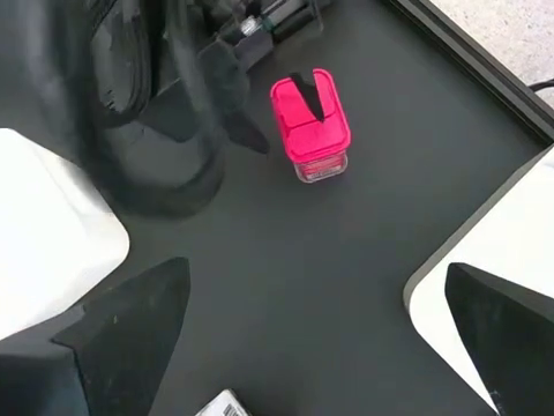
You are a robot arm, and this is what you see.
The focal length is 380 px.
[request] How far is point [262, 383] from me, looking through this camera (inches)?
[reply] Close to 13.1 inches.
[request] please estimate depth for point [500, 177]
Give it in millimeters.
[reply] Around 326 millimeters.
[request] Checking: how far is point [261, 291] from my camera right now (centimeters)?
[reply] Around 34.6 centimeters.
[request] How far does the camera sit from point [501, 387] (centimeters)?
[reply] The depth is 8.3 centimeters.
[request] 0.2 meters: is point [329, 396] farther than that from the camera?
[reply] yes
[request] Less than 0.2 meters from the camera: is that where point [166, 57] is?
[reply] yes
